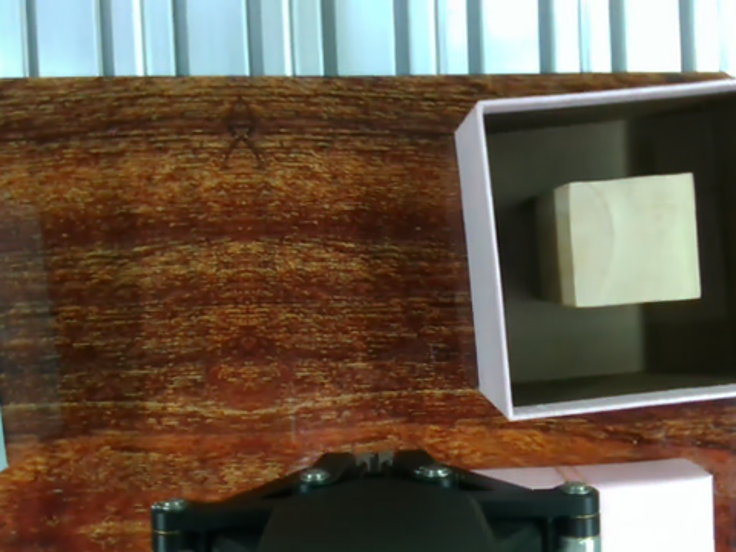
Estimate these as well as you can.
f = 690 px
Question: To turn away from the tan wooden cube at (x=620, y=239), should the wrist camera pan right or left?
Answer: Left

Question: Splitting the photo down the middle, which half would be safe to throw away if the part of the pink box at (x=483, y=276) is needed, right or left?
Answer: Left

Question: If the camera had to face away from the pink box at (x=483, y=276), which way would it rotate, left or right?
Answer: Left

